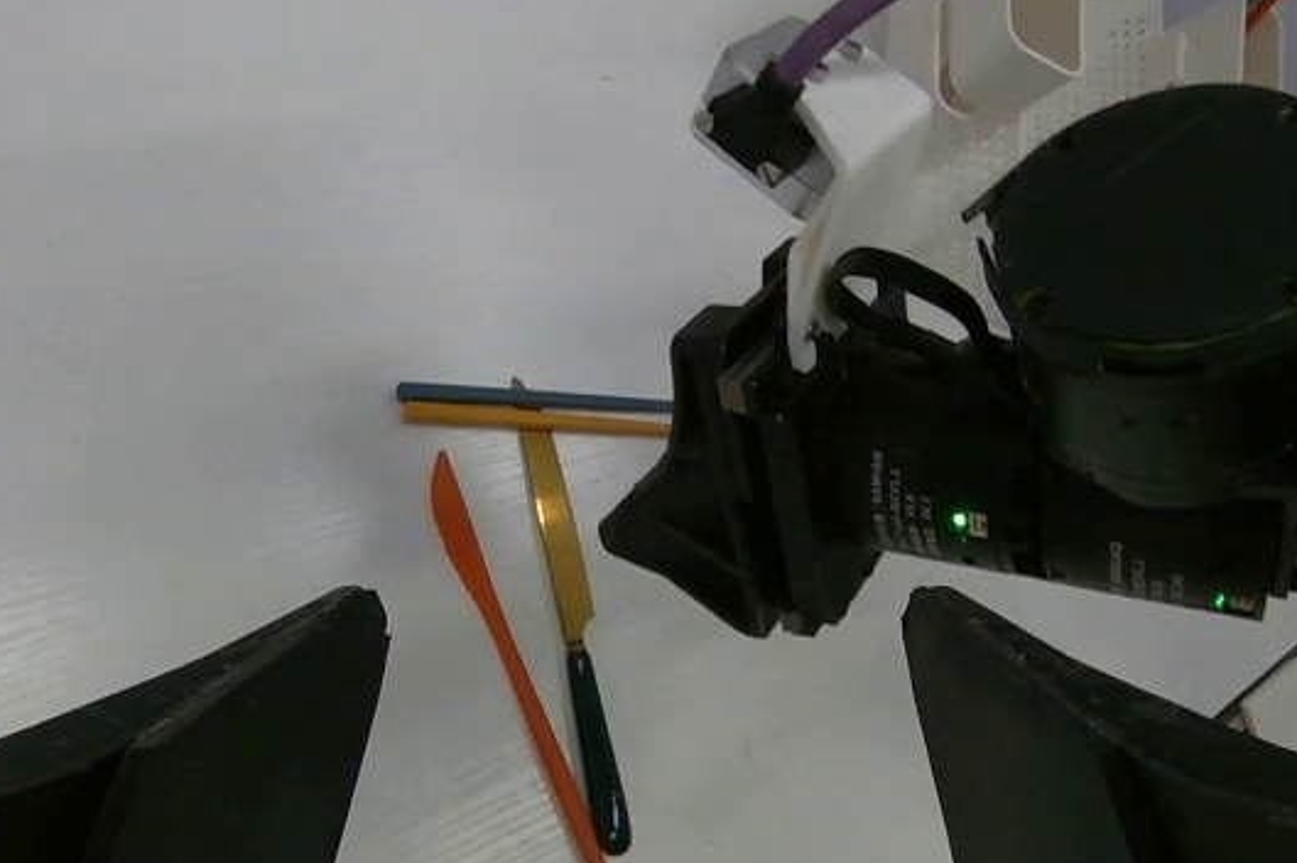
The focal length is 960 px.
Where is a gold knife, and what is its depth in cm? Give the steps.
Location: (552, 506)
Endpoints: (539, 429), (618, 854)
Size in pixels = sqrt((618 - 539)^2 + (854 - 429)^2) = 432 px
Physical size ≈ 17.5 cm
Distance from the camera = focal length * physical size / size in pixels = 960 * 17.5 / 432 = 38.9 cm
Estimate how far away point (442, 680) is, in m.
0.36
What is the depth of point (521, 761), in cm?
37.2
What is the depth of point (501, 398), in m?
0.39
